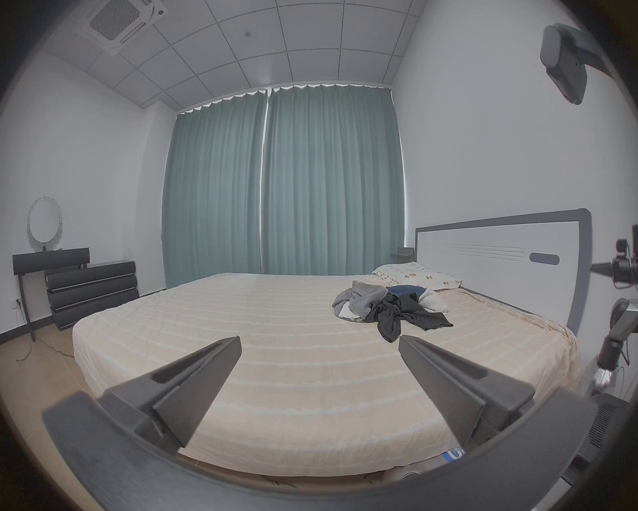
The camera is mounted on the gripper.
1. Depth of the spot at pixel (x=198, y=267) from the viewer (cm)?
201.7
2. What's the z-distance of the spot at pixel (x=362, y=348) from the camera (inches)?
18.9
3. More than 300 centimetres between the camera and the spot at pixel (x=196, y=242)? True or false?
false
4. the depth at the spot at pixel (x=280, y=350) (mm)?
470
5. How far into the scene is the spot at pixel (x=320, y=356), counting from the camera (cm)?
44.7
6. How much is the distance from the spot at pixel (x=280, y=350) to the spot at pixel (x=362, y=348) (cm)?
24.6
